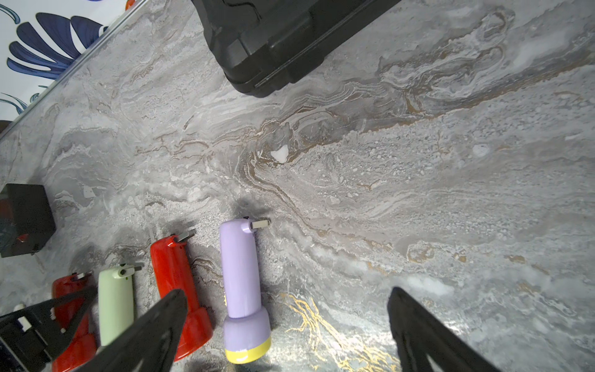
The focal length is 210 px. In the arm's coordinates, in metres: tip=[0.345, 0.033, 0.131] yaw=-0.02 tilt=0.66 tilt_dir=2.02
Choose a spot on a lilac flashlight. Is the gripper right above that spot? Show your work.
Lilac flashlight: pixel (246, 326)
Going straight down, the gripper lands at: (330, 250)
Gap right in the picture ≈ -0.075 m
Gap up in the picture ≈ -0.065 m
Picture right, in the arm's axes = (cos(yaw), sin(yaw)) = (cos(-0.02), sin(-0.02)) = (1.000, -0.020)
Picture up, in the arm's axes = (-sin(yaw), cos(yaw)) = (0.020, 1.000)
Move = gap right · picture right + gap up · picture up = -0.075 · (1.000, -0.020) + (-0.065) · (0.020, 1.000) = (-0.076, -0.064) m
New position = tip + move = (0.345, 0.033) + (-0.076, -0.064) = (0.269, -0.031) m
Distance to move = √((-0.076)² + (-0.064)²) = 0.099 m
Lined up (within 0.02 m)? 0.099 ≥ 0.02, so no
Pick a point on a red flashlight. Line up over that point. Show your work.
Red flashlight: pixel (172, 270)
Going straight down, the gripper lands at: (330, 250)
Gap right in the picture ≈ -0.182 m
Gap up in the picture ≈ -0.029 m
Picture right, in the arm's axes = (cos(yaw), sin(yaw)) = (cos(-0.02), sin(-0.02)) = (1.000, -0.020)
Picture up, in the arm's axes = (-sin(yaw), cos(yaw)) = (0.020, 1.000)
Move = gap right · picture right + gap up · picture up = -0.182 · (1.000, -0.020) + (-0.029) · (0.020, 1.000) = (-0.183, -0.025) m
New position = tip + move = (0.345, 0.033) + (-0.183, -0.025) = (0.162, 0.008) m
Distance to move = √((-0.183)² + (-0.025)²) = 0.185 m
Lined up to begin with (within 0.02 m)? 0.185 ≥ 0.02, so no
